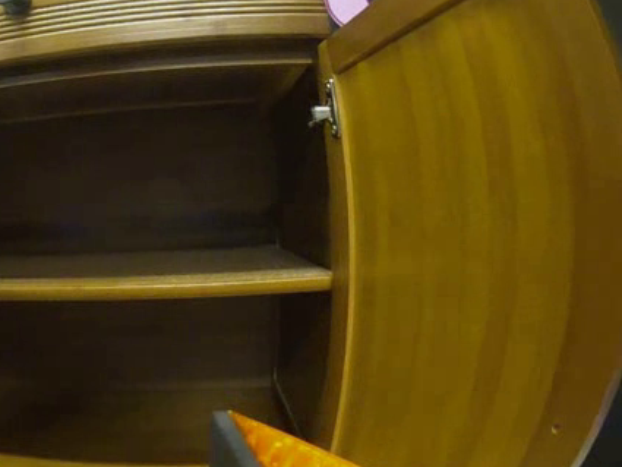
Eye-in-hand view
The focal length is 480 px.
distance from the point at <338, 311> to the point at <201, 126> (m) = 0.49
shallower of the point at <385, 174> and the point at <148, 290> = point at <385, 174>
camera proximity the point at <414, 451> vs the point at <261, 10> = point at <414, 451>
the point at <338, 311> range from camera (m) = 0.42
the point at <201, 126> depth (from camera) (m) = 0.76
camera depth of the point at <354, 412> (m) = 0.38
